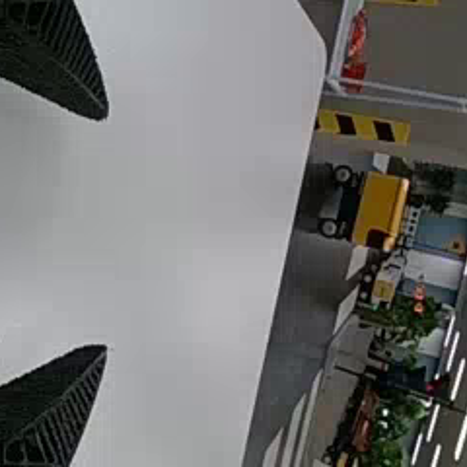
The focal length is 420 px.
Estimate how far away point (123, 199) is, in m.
0.262
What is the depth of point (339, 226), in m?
4.199
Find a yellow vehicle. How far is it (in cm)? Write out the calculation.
Pixel: (364, 218)
Opposite edges: (355, 241), (373, 172)
Span in pixels = sqrt((373 - 355)**2 + (241 - 172)**2) = 71 px
Actual span ~ 69.6 cm
Distance from the camera = focal length * actual span / span in pixels = 420 * 69.6 / 71 = 411.7 cm
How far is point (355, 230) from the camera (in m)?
4.114
